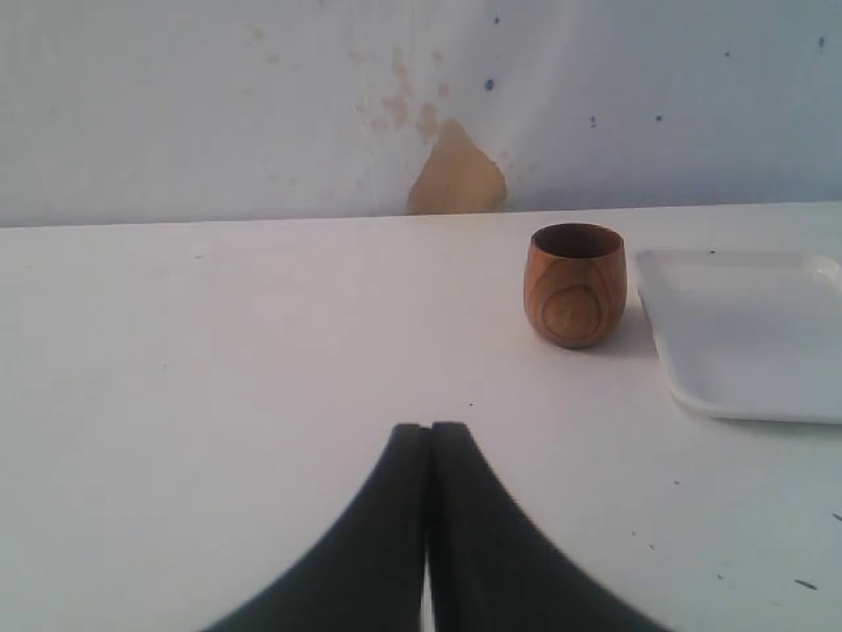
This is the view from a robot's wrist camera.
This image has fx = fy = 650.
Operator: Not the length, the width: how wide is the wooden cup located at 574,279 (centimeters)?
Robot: About 7.3cm
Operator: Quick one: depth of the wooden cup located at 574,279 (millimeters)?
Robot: About 452mm
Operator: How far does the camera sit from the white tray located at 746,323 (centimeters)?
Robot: About 50.0cm
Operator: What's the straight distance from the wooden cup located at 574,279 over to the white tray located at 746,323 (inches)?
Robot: About 6.1in
